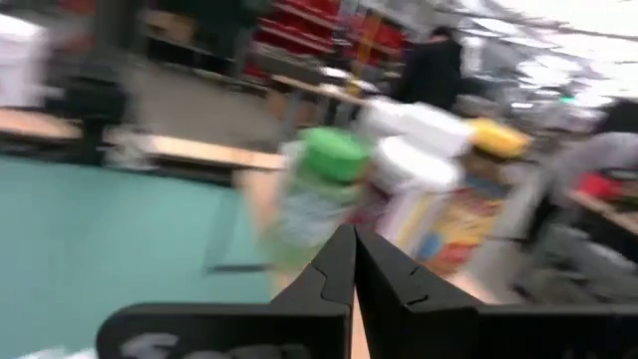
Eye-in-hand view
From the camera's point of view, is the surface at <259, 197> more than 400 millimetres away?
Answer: no
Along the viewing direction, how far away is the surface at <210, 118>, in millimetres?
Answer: 2959 millimetres
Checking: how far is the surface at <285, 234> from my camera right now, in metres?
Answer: 0.223 metres
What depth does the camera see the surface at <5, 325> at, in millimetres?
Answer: 266 millimetres
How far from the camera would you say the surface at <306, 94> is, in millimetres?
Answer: 2783 millimetres
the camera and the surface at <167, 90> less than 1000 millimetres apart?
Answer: no
